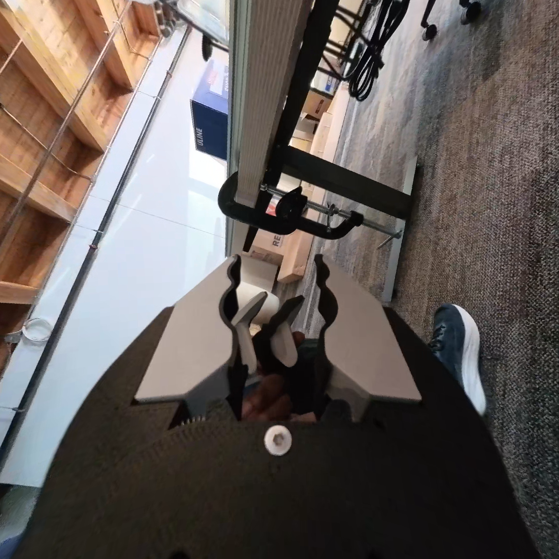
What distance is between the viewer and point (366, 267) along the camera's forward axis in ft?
4.323

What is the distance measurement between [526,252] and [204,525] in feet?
2.778

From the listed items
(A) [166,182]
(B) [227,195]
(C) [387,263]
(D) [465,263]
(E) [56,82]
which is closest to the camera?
(B) [227,195]

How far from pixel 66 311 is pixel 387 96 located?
4.396m

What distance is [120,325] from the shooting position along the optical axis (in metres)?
3.371

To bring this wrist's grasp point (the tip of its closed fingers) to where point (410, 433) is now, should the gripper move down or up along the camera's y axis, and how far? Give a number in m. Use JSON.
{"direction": "down", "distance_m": 0.051}

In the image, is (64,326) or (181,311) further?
(64,326)

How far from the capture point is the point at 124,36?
141.81 inches

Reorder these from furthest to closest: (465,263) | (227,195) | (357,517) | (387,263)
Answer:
1. (387,263)
2. (465,263)
3. (227,195)
4. (357,517)

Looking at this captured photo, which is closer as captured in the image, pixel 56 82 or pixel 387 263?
pixel 387 263

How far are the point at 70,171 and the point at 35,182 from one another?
0.928 m

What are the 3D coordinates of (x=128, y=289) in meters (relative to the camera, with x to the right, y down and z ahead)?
(-2.233, 0.148, 3.462)

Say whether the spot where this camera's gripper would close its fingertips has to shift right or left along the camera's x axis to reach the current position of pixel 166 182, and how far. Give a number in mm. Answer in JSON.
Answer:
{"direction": "left", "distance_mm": 1829}

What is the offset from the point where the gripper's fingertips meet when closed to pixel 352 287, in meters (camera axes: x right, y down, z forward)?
(0.035, 0.018, -0.046)

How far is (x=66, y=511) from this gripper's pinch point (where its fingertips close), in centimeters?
13.0

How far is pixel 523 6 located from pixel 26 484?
567.9 cm

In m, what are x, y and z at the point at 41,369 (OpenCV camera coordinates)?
(-3.114, 1.173, 3.072)

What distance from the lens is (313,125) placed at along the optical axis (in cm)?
413.4

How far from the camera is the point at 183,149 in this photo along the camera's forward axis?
155.53 inches

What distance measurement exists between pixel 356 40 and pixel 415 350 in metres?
4.687

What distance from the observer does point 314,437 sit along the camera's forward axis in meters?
0.051

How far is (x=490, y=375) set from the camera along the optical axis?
58.8 cm

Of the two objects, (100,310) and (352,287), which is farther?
(100,310)

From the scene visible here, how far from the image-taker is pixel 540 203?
59.0 cm

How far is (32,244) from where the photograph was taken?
322.3cm

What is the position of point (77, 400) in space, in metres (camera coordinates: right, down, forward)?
(-2.693, 1.612, 3.133)

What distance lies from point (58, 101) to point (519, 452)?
4653 mm
